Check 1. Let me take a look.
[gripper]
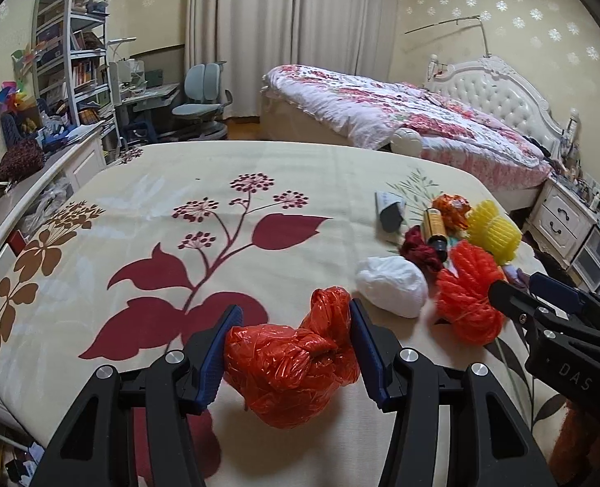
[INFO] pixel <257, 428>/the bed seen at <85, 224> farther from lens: The bed seen at <85, 224>.
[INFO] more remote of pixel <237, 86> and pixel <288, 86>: Pixel <237, 86>.
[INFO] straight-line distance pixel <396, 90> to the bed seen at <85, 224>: 99.5 in.
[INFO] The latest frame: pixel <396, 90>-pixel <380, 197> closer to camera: Pixel <380, 197>.
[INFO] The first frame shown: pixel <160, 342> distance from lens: 5.9 in.
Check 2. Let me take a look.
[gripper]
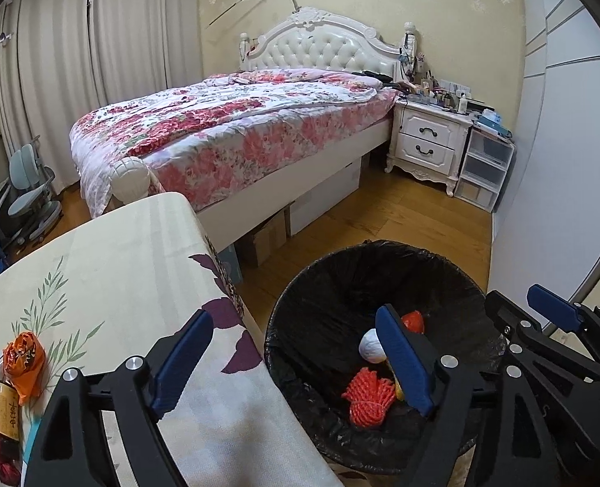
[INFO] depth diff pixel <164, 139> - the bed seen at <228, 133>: -4.0 in.
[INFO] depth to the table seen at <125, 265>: 8.0 in.
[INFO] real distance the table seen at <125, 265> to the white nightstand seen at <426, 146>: 68.5 in.
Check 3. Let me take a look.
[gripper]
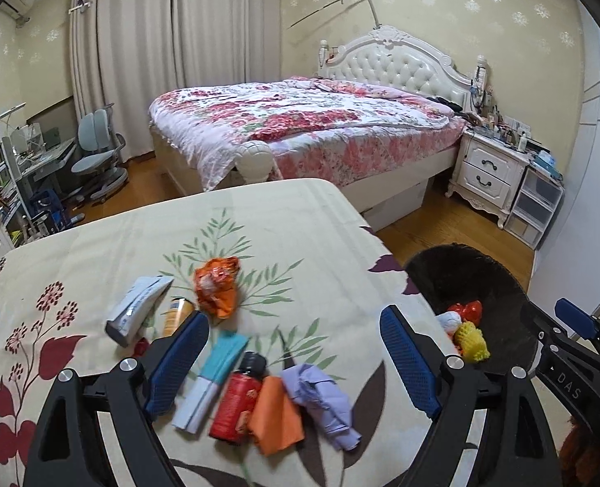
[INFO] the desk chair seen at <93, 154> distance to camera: 67.3 in.
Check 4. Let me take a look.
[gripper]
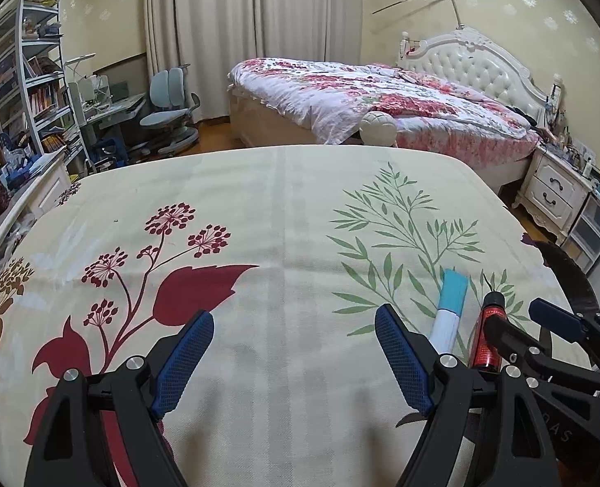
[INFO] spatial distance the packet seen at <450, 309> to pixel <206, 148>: 88.8 in.
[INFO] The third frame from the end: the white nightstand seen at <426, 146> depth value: 56.9 in.
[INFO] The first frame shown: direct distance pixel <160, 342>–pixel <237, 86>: 115.2 in.
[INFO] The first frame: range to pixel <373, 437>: 4.5 in.
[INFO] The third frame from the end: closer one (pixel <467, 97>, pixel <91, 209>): Pixel <91, 209>.
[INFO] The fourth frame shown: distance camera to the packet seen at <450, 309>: 6.0 in.
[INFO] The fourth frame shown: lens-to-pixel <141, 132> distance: 81.7 in.
